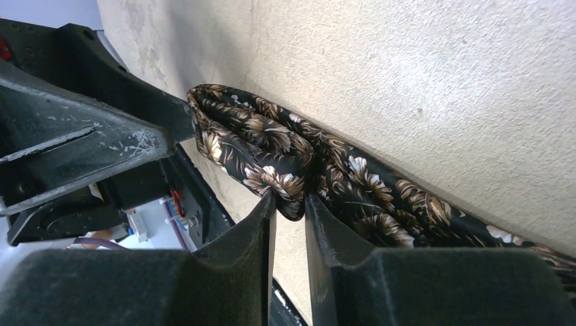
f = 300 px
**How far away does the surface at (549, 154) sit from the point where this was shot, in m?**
0.074 m

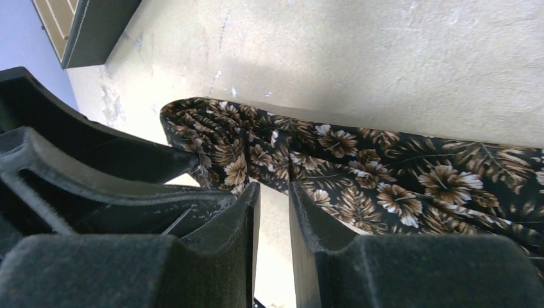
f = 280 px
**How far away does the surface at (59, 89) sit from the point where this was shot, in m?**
0.530 m

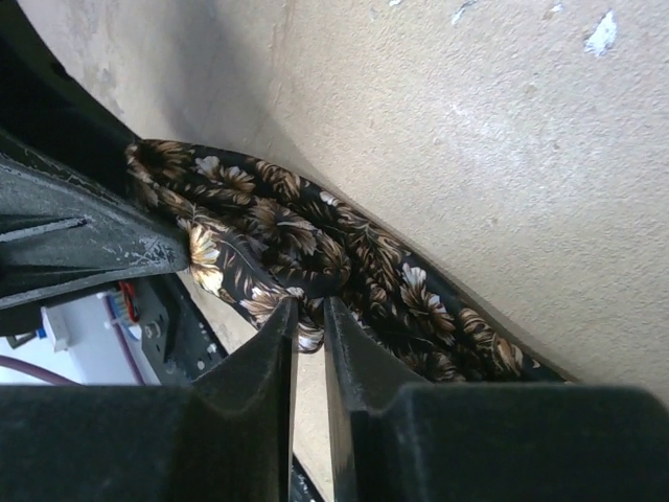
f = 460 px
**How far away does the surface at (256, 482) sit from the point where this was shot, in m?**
0.061 m

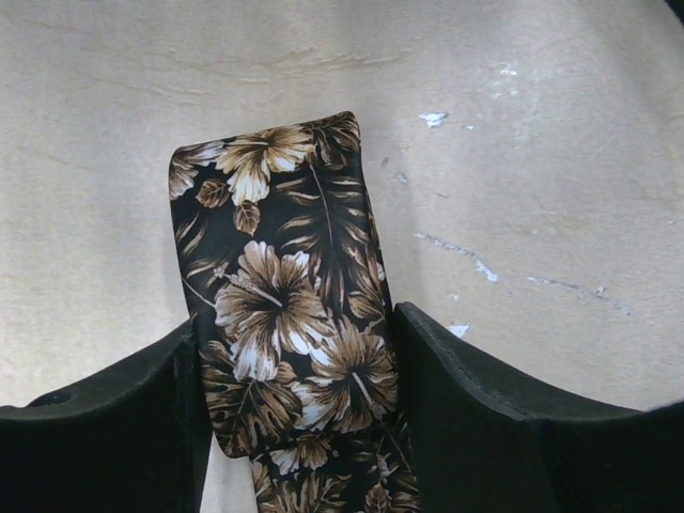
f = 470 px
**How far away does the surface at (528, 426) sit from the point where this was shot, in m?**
0.056 m

